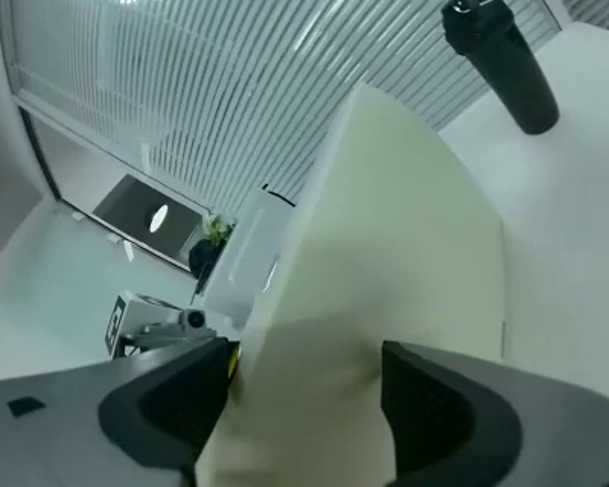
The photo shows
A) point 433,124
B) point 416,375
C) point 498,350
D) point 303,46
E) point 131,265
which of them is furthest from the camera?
point 131,265

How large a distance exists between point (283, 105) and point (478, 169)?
443mm

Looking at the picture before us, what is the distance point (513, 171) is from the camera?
0.247m

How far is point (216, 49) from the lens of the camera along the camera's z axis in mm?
414

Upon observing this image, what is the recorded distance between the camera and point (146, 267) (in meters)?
1.474

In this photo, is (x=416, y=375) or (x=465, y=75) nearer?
(x=416, y=375)

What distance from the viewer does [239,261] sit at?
0.468 m

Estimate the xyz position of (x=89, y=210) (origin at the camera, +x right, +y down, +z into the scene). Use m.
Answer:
(-1.682, -0.238, 1.394)

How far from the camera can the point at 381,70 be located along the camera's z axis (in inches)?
15.38

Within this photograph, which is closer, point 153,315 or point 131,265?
point 153,315

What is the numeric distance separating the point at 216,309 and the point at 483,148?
559mm

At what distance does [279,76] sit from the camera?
0.449 metres

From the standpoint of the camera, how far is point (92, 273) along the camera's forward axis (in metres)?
1.241

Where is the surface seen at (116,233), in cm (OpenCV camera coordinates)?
(-140.0, -6.1, 143.3)

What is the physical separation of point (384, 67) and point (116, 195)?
7.641ft

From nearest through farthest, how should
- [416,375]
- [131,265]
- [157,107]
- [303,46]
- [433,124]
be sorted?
[416,375]
[303,46]
[433,124]
[157,107]
[131,265]

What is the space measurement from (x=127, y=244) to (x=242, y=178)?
52.85 inches

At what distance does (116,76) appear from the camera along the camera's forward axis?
485 millimetres

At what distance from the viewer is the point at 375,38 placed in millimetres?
345

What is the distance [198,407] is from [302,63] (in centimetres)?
56.5

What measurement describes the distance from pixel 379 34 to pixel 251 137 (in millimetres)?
409

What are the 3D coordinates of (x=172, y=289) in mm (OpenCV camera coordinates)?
(-938, 339, 1503)

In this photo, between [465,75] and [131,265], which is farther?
[131,265]
